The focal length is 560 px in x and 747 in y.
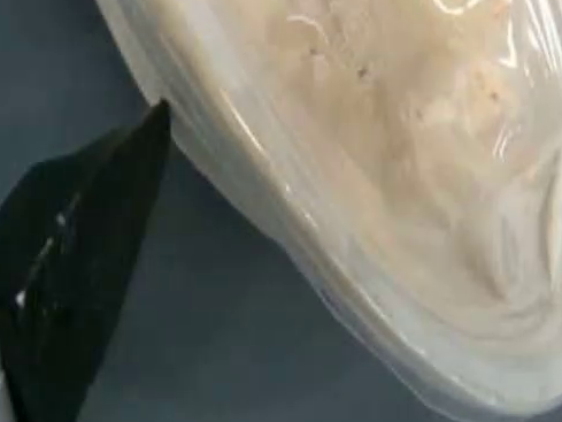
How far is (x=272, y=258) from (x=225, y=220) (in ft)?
0.06

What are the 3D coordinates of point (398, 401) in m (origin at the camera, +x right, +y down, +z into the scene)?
(0.041, 0.049, 0.196)

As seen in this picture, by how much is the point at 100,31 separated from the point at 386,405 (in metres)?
0.13

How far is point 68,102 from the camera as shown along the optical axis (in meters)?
0.14

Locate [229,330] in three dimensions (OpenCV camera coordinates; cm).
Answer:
(-1.4, 2.5, 16.1)

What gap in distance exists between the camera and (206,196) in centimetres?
16.2

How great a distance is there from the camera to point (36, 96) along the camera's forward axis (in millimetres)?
139

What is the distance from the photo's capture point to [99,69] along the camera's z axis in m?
0.15

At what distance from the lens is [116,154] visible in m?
0.11

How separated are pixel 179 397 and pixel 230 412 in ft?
0.05

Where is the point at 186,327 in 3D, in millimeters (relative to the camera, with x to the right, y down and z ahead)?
(-24, 23, 154)

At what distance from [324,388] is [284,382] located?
0.051 ft

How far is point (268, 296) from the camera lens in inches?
6.70

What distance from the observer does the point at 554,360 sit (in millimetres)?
137

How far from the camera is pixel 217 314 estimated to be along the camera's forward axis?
159 mm

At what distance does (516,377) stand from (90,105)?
4.49 inches

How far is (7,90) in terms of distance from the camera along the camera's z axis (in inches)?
5.33
